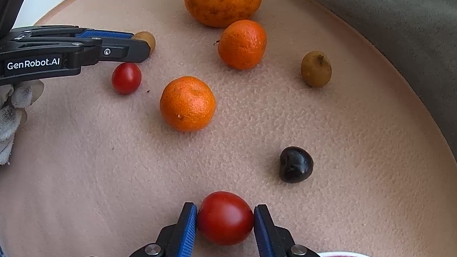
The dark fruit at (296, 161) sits 12.6 centimetres from the camera.
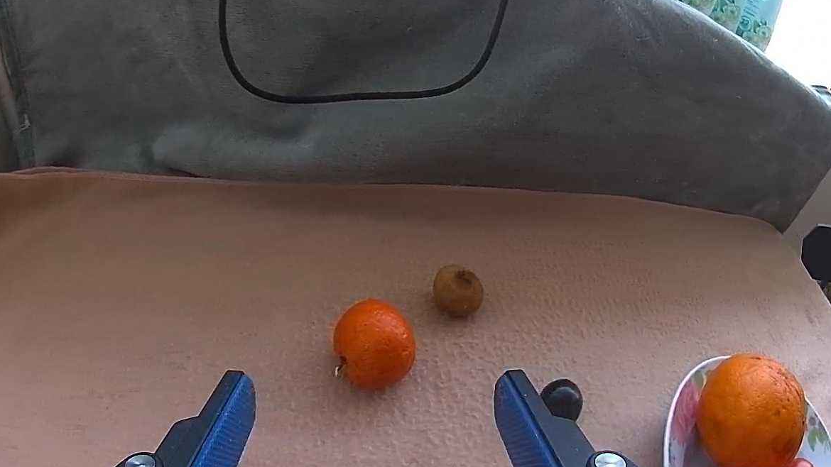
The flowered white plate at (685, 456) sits 17.0 centimetres from the camera.
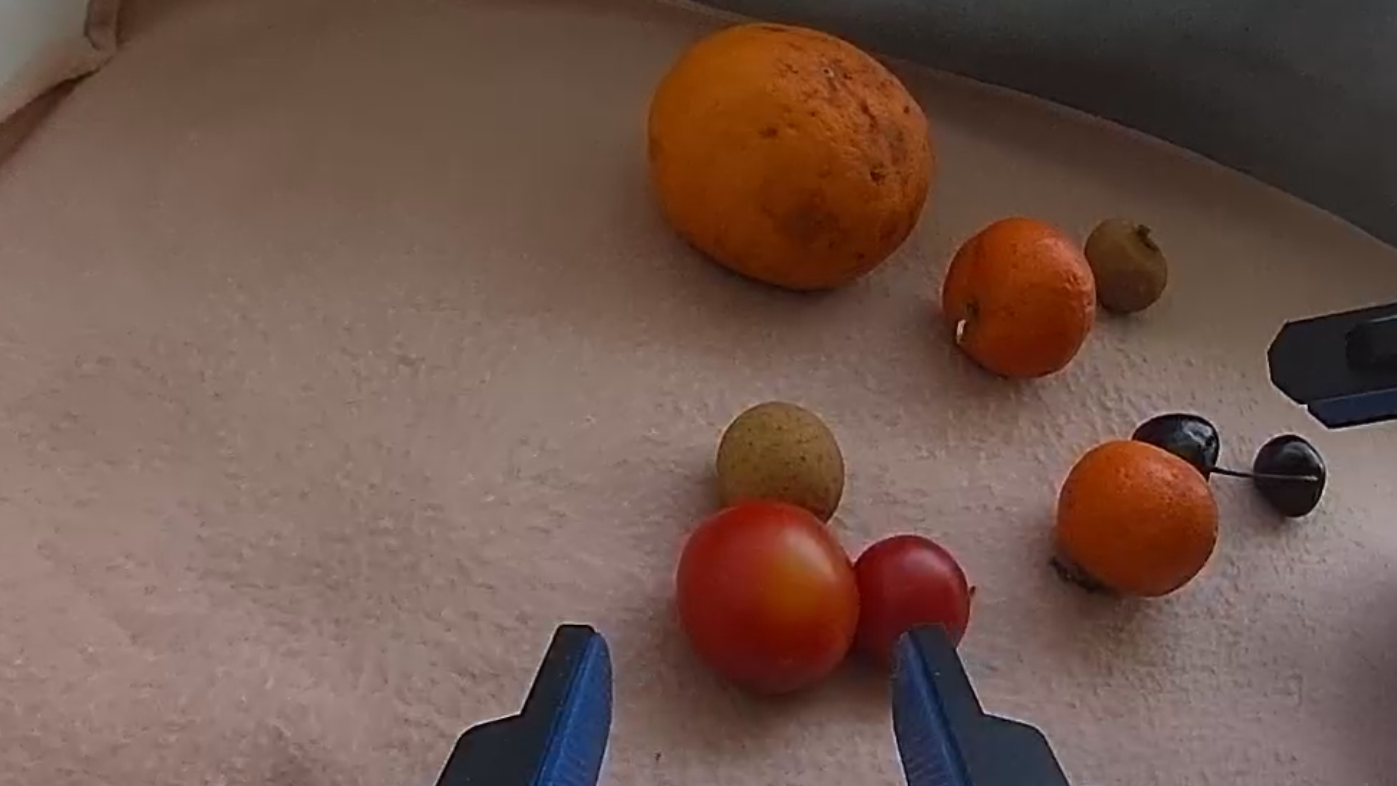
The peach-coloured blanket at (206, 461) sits 14.4 centimetres from the camera.
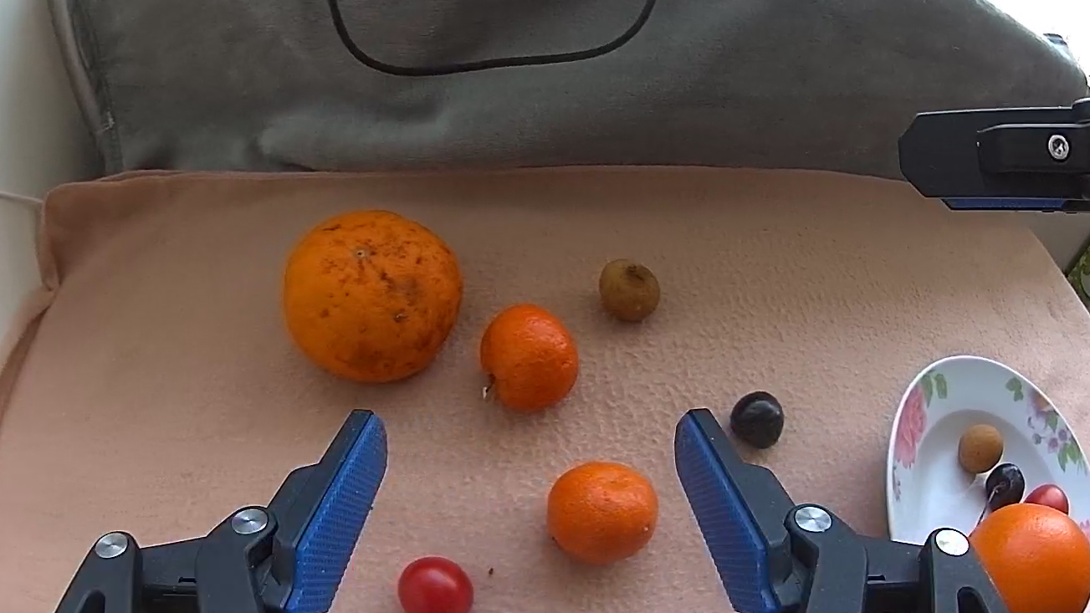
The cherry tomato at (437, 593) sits 13.8 centimetres from the camera.
